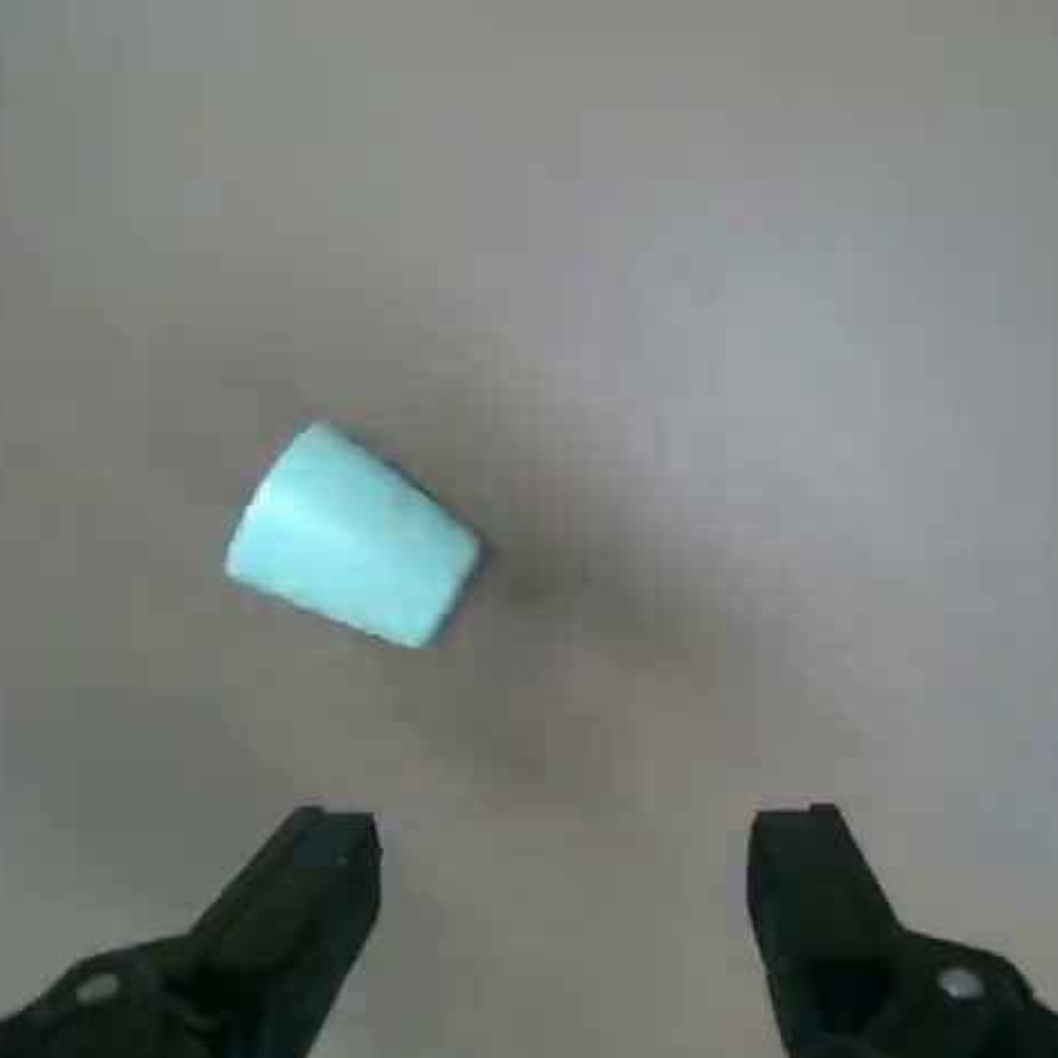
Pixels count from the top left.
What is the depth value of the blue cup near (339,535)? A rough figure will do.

14 inches

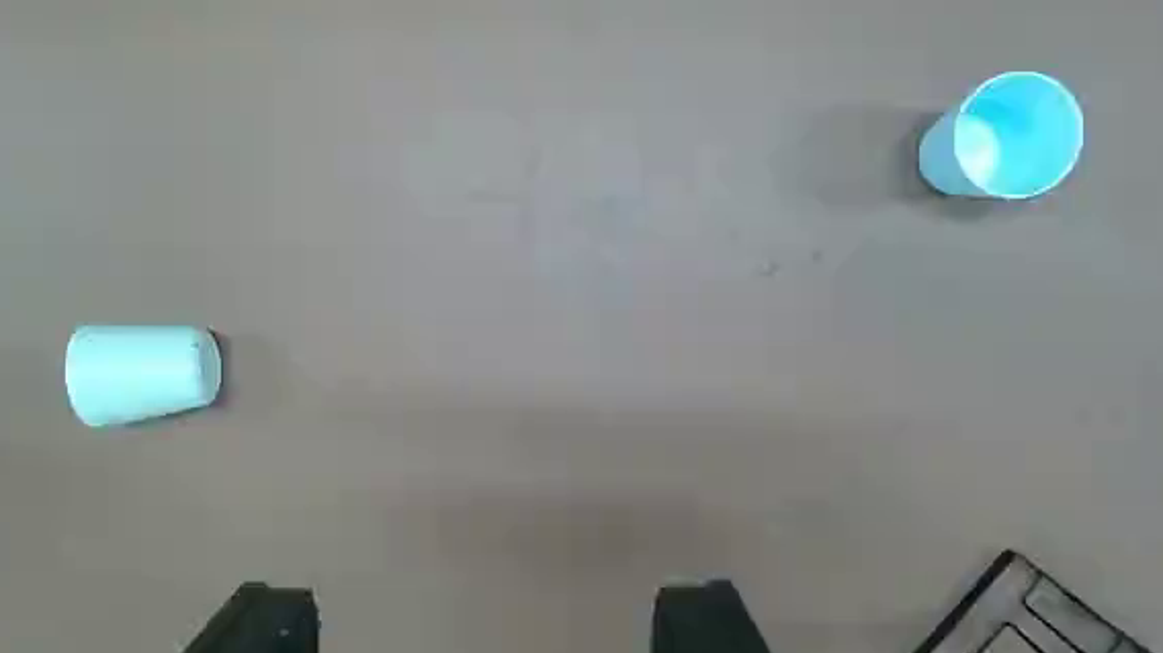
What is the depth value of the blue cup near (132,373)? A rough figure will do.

21 inches

